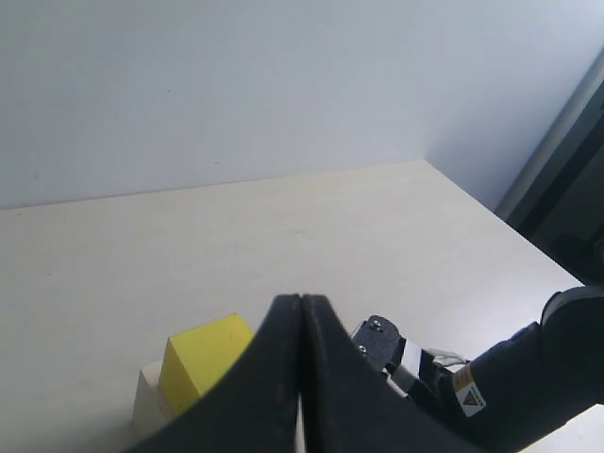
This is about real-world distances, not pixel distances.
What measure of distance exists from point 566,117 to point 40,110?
1304 mm

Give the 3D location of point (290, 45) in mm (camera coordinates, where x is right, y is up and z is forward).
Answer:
(-14, 233, 680)

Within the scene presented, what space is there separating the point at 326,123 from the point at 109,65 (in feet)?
1.242

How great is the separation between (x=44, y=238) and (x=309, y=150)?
1.460 feet

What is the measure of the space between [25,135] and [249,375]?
0.576 m

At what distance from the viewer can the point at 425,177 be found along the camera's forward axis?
100.3cm

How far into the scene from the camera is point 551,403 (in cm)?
31.4

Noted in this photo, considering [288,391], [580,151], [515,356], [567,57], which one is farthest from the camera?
[580,151]

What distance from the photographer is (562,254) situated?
1909 mm

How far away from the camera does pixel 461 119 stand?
1048mm

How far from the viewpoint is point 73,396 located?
1.411 feet

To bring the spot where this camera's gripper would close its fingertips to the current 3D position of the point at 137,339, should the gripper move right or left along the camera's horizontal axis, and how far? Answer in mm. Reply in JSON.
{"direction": "left", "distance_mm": 174}

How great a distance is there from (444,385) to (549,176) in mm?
1523

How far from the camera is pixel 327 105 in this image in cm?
79.5

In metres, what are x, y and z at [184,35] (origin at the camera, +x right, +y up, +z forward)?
(-0.144, 0.213, 0.584)

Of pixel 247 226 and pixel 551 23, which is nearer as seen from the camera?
pixel 247 226

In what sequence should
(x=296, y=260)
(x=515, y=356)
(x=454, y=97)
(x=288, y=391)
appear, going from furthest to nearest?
(x=454, y=97) > (x=296, y=260) > (x=515, y=356) > (x=288, y=391)

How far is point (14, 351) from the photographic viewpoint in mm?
448

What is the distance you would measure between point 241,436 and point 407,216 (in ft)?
2.682

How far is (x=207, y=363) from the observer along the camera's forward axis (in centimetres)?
33.6

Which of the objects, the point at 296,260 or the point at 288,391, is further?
the point at 296,260

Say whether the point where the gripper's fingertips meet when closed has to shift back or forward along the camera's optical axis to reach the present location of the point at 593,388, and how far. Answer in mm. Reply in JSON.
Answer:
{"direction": "forward", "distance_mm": 180}

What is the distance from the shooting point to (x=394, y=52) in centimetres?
80.5

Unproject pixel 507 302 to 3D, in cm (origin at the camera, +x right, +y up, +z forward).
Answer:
(32.3, -15.1, 73.0)

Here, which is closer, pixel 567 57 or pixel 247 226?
pixel 247 226

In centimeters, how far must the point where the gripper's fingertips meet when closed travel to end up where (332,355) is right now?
3.4

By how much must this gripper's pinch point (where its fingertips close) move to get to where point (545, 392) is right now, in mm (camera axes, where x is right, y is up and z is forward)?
(163, -93, 195)
